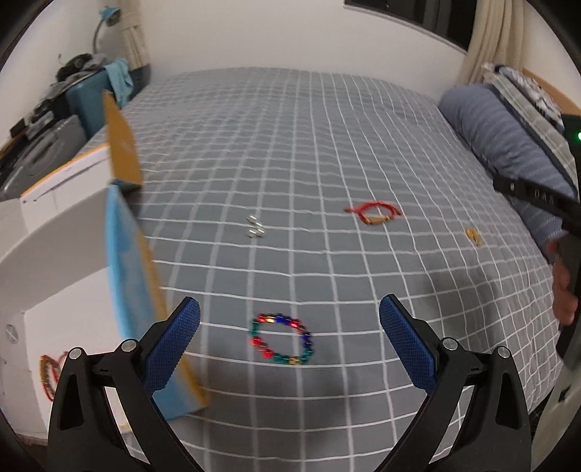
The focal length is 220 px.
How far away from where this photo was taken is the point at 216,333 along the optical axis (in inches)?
8.46

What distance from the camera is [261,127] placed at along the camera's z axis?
0.533m

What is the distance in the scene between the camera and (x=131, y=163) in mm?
291

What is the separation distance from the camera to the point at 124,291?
0.416 ft

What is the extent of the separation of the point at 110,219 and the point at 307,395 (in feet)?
0.834

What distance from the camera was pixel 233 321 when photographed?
22.5 centimetres

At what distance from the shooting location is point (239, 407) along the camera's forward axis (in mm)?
171

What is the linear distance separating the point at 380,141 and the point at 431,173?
0.168m

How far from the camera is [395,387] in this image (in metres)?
0.187

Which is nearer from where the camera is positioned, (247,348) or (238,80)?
(247,348)

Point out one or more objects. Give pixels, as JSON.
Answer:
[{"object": "white box", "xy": [65, 291]}, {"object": "multicoloured bead bracelet", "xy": [281, 343]}, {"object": "red string bracelet", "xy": [376, 214]}, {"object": "red-green bracelet", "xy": [49, 370]}]

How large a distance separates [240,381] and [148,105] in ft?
3.236

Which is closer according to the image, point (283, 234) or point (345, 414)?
point (345, 414)

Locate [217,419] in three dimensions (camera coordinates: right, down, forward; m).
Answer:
(-0.071, 0.179, 0.159)

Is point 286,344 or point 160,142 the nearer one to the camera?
point 286,344

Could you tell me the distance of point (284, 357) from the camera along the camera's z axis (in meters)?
0.210

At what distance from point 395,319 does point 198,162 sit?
0.452m

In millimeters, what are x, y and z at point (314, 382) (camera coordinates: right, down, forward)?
(26, 148, 195)
